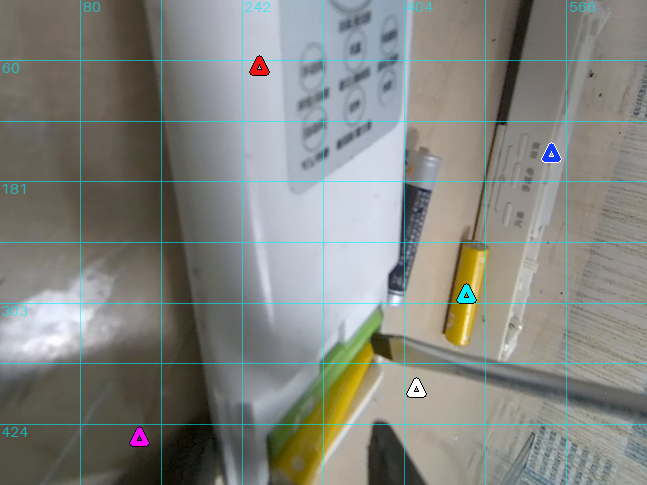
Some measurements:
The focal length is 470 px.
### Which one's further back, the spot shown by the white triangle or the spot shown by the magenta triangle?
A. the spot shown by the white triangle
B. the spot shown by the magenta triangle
A. the spot shown by the white triangle

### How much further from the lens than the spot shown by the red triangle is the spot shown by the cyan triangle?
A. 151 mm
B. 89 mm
A. 151 mm

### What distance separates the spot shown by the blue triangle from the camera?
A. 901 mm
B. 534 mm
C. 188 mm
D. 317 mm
C. 188 mm

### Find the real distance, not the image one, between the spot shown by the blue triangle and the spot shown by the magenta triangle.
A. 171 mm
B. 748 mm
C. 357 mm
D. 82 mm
A. 171 mm

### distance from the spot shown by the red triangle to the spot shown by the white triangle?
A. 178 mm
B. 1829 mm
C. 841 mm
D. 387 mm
A. 178 mm

